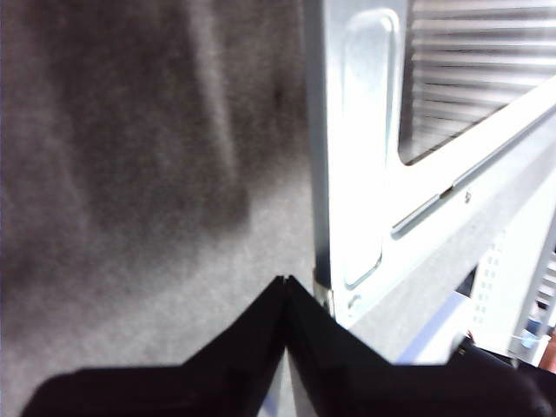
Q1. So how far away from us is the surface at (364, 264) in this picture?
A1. 10.9 cm or so.

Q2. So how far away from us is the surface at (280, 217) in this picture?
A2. 14.9 cm or so.

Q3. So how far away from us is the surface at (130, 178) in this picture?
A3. 10.1 cm or so.

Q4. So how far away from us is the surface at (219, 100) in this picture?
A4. 11.2 cm or so.

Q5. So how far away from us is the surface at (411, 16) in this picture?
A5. 15.8 cm or so.

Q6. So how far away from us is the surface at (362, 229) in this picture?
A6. 10.2 cm or so.

